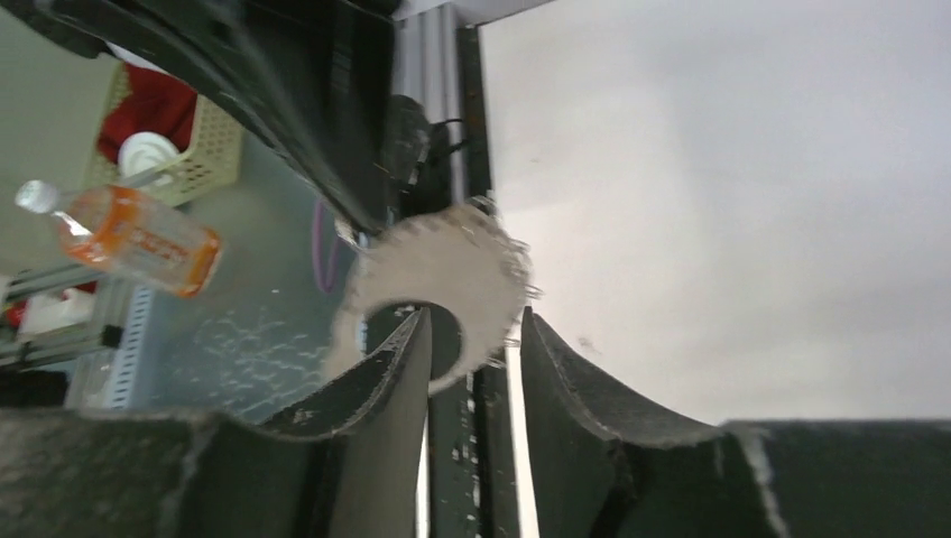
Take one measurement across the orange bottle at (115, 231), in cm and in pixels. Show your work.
Physical span ≈ 9.3 cm
Opposite edges: (104, 270), (129, 189)
Span in pixels = √((129 − 104)² + (270 − 189)²) = 85 px
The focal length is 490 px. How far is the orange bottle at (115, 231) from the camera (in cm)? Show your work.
Distance from the camera = focal length × physical span ÷ span in pixels = 490 × 9.3 ÷ 85 = 53.6 cm
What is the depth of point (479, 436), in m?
0.442
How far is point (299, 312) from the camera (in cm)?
55.8
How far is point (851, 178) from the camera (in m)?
0.411
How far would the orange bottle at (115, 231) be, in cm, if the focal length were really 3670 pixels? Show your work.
Distance from the camera = focal length × physical span ÷ span in pixels = 3670 × 9.3 ÷ 85 = 401.5 cm
